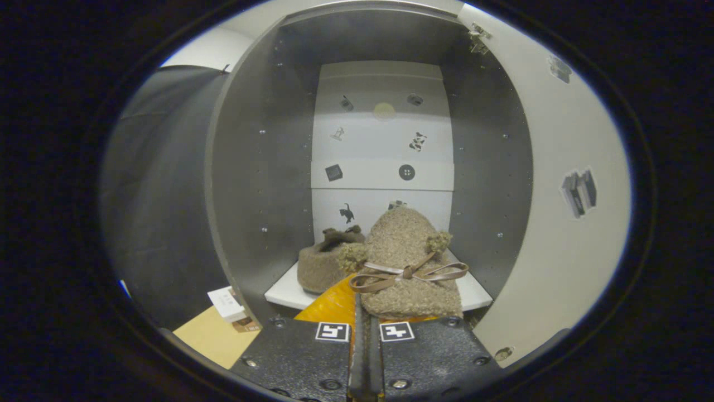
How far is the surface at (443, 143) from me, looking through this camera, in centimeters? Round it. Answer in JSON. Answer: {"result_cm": 40}
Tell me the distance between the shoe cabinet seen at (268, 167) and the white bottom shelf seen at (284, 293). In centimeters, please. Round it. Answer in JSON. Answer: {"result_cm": 22}
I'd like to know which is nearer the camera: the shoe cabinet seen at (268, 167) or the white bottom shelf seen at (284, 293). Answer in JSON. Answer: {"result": "white bottom shelf"}
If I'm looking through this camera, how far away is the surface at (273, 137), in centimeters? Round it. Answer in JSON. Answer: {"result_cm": 25}
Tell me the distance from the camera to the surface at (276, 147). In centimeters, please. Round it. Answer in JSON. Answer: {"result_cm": 26}
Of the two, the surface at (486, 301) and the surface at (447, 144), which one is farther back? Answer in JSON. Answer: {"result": "surface at (447, 144)"}
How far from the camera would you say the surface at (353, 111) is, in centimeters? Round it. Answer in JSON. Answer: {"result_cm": 42}
